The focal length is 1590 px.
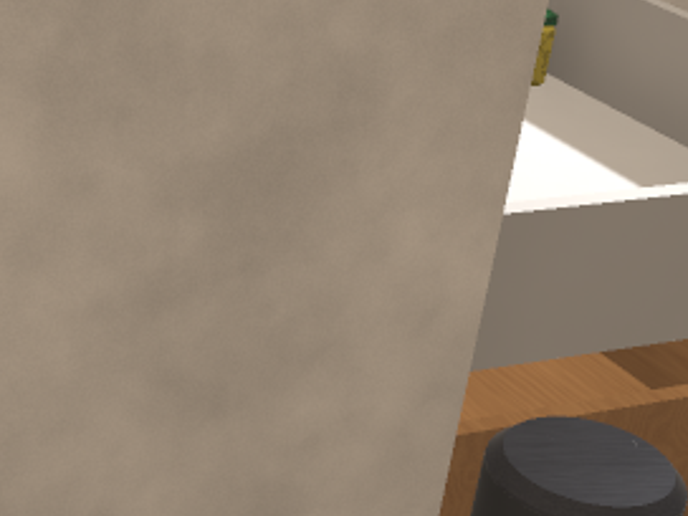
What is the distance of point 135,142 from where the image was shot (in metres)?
0.434

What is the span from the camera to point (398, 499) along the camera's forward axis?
54.7 cm

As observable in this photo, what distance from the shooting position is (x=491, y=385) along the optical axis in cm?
73.3

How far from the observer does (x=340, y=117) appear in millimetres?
466

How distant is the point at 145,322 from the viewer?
1.514 ft

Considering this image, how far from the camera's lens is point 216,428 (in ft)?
1.616

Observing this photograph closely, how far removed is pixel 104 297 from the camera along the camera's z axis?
0.450 meters

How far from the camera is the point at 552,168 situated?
749mm
